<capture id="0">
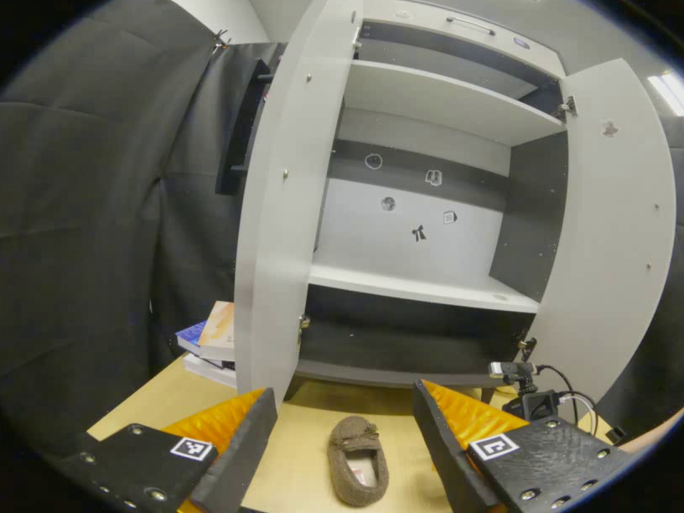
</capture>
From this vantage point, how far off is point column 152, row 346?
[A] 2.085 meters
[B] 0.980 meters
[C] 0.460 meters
B
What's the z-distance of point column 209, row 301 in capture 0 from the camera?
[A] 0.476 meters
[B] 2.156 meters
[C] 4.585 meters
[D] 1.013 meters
D
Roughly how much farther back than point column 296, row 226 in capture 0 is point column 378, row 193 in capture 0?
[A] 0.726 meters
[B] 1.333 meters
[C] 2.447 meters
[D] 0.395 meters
D
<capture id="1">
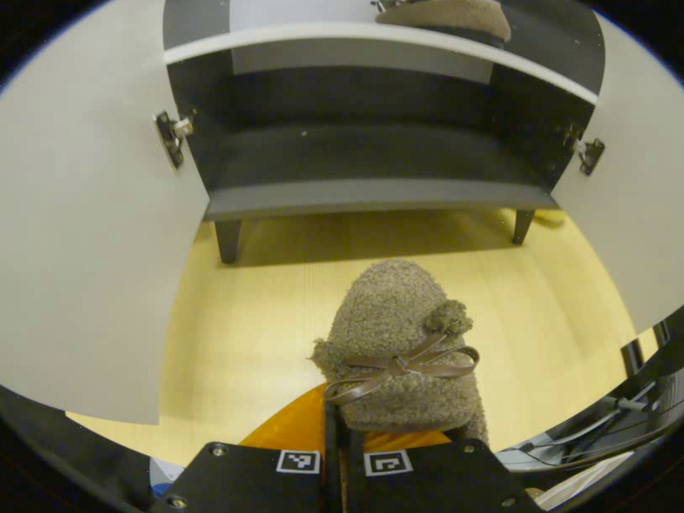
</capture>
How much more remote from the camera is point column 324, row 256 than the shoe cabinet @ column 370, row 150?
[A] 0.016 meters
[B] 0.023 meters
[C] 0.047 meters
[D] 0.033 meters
C
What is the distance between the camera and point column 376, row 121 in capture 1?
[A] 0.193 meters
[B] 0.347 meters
B
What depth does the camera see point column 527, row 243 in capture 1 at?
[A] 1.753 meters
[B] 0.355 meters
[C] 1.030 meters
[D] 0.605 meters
B
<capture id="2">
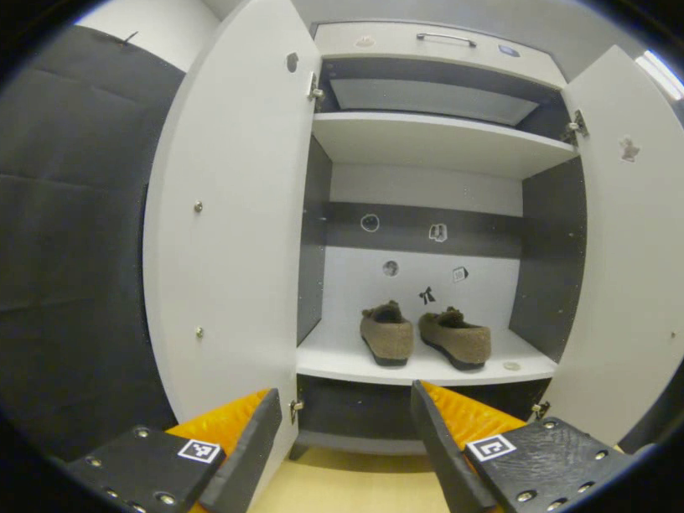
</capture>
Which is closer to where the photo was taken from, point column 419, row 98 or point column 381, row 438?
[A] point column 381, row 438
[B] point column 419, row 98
A
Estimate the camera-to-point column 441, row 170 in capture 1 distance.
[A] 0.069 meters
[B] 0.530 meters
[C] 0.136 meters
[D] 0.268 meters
D
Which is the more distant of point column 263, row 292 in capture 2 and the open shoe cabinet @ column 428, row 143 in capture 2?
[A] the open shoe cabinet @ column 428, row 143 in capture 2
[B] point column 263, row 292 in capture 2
A
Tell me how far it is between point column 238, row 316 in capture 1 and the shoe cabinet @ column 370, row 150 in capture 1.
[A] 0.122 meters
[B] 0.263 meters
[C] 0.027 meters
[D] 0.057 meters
B
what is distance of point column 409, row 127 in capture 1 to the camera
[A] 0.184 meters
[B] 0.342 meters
B
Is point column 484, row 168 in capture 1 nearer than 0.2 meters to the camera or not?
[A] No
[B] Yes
A
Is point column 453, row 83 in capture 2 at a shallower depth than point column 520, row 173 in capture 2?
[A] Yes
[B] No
A
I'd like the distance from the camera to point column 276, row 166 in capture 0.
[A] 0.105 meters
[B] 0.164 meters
B
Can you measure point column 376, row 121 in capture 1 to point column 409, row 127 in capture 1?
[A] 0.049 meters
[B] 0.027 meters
A
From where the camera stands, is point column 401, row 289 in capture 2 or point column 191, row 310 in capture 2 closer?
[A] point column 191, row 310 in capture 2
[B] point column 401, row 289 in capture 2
A
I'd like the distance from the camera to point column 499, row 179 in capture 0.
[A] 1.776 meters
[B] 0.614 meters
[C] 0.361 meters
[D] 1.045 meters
B
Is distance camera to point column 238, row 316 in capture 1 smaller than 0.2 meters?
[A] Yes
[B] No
B
